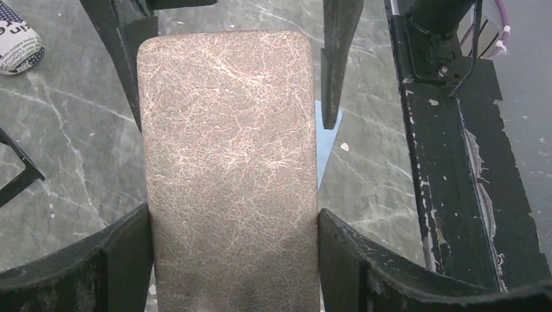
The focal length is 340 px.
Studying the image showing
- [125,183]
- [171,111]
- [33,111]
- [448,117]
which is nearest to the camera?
[171,111]

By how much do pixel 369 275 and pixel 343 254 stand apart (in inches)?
0.81

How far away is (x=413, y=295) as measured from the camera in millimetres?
57

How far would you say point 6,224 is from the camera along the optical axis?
0.30 m

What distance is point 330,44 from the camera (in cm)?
15.4

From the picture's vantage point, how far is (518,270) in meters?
0.34

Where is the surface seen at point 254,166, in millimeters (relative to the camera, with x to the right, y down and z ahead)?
(-8, 4, 129)

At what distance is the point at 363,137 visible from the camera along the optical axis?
0.40 m

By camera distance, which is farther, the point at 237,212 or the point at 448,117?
the point at 448,117

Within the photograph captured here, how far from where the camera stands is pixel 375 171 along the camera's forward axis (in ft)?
1.24

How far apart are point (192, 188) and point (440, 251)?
0.30 meters

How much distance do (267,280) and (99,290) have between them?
0.223ft

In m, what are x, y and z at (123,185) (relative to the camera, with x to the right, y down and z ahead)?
(-0.153, 0.029, 0.334)

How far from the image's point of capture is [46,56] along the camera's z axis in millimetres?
395

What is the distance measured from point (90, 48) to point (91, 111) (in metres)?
0.09

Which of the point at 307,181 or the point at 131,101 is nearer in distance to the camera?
the point at 307,181

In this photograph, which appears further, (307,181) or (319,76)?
(319,76)

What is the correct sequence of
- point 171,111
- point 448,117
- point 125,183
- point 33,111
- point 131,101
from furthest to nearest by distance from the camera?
point 448,117
point 33,111
point 125,183
point 131,101
point 171,111

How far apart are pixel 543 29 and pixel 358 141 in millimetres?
357

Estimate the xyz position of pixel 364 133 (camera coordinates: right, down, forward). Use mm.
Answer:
(100, -25, 400)

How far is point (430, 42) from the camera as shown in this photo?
1.524ft

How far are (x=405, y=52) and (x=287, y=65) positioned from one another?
1.259 feet

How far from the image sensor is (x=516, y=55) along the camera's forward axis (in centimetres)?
48.8
